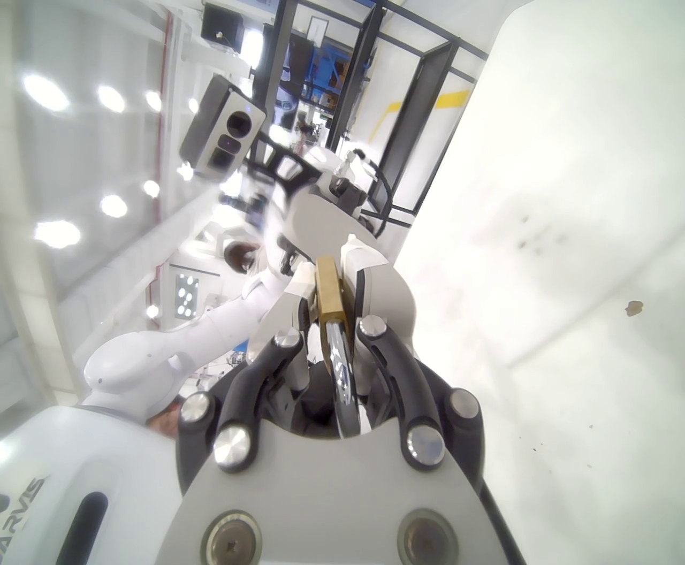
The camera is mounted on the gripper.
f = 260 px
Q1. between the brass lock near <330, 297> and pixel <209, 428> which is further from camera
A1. the brass lock near <330, 297>

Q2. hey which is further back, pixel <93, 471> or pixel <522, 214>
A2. pixel <522, 214>

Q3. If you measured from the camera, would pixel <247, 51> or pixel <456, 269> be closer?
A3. pixel <456, 269>

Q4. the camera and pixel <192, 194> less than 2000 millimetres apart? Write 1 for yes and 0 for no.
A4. 0

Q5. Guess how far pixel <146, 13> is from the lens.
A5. ~3138 millimetres

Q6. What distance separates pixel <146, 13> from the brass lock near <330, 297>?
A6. ~5403 millimetres

